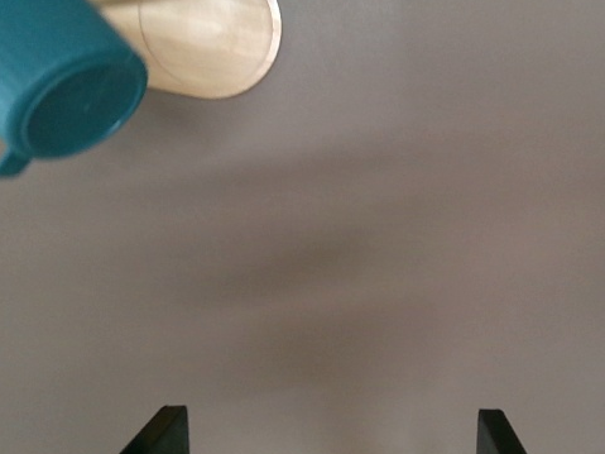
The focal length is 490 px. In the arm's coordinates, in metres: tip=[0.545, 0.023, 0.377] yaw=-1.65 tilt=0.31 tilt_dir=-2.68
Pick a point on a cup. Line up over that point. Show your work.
Cup: pixel (49, 76)
Going straight down, the gripper lands at: (296, 167)
Offset right in the picture: about -0.116 m
Offset up in the picture: about 0.107 m
Picture right, in the arm's axes = (cos(yaw), sin(yaw)) = (cos(-1.65), sin(-1.65)) = (-0.079, -0.997)
Picture up, in the arm's axes = (-sin(yaw), cos(yaw)) = (0.997, -0.079)
Move = offset right * picture right + offset up * picture up = -0.116 * (-0.079, -0.997) + 0.107 * (0.997, -0.079) = (0.116, 0.107) m
Target = tip + move = (0.545, 0.023) + (0.116, 0.107) = (0.661, 0.130) m
Distance to move = sqrt(0.116^2 + 0.107^2) = 0.158 m
Lined up before the move (within 0.02 m)? 0.158 >= 0.02, so no
